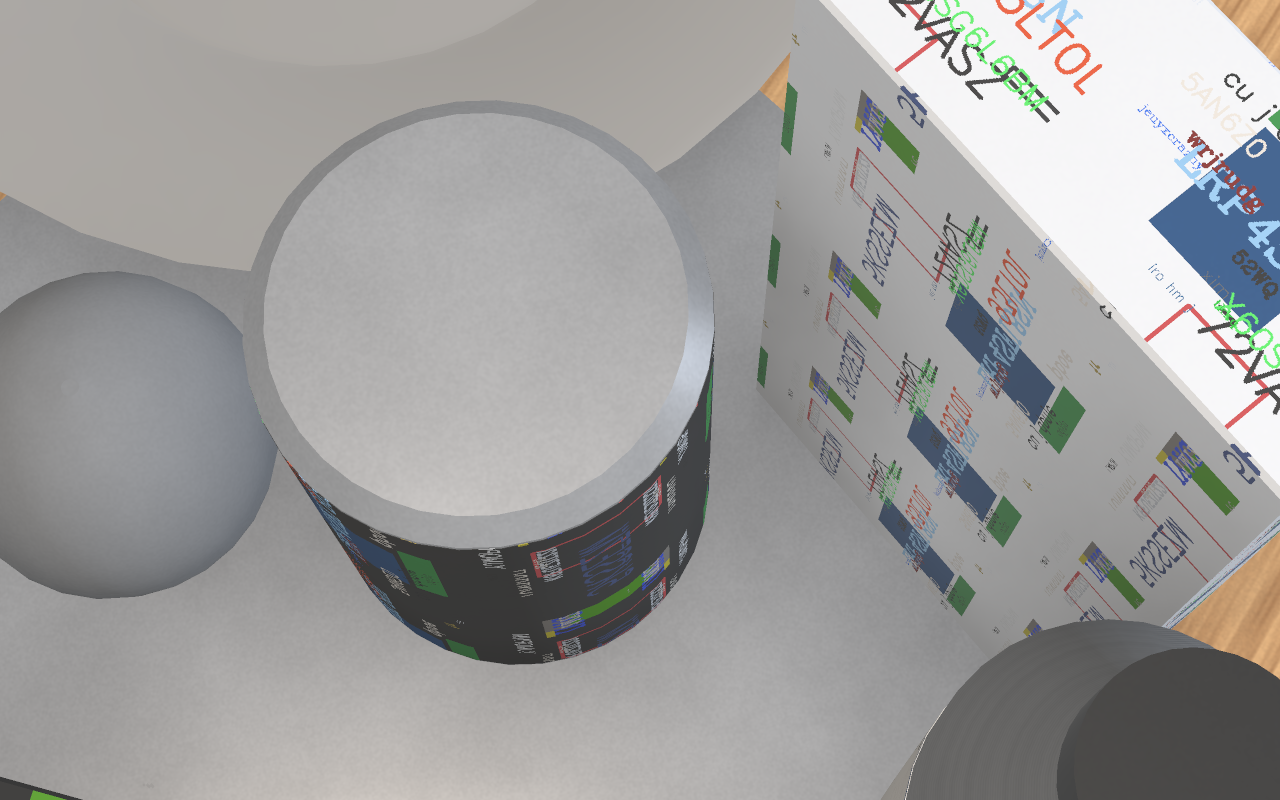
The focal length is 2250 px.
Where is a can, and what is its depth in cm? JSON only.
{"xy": [492, 374], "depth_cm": 34.5}
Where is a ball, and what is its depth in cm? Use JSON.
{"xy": [124, 436], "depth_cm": 39.7}
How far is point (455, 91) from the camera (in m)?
0.470
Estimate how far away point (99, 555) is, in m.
0.404
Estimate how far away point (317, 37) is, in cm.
47.9
